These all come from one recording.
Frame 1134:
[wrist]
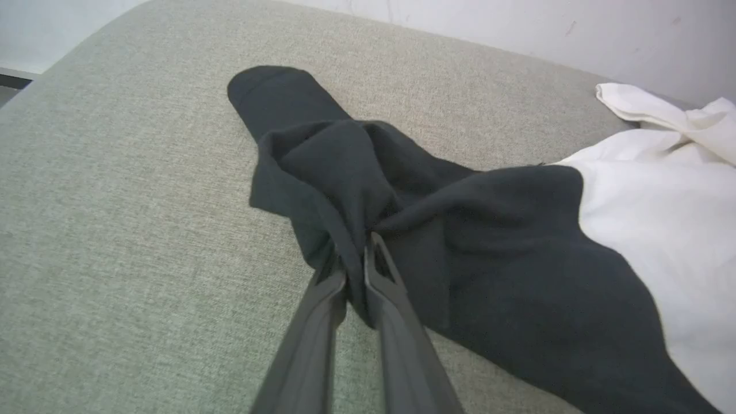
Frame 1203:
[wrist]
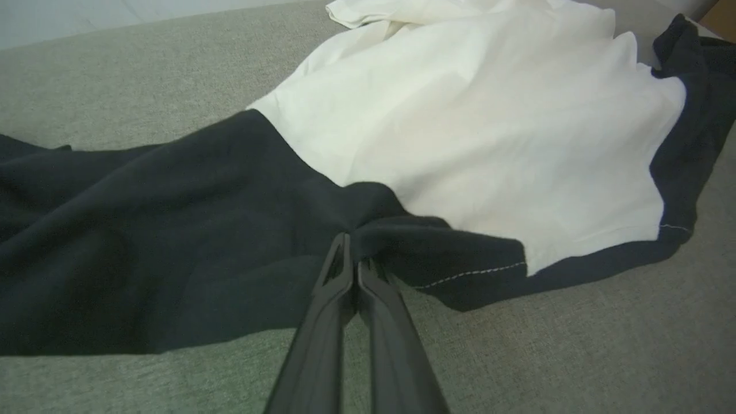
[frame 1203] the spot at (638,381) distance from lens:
13 centimetres
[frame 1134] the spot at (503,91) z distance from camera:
25 centimetres
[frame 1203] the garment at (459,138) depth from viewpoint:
15 centimetres
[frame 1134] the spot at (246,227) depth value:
15 centimetres
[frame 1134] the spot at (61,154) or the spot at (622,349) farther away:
the spot at (61,154)
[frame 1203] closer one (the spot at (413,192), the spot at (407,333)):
the spot at (407,333)
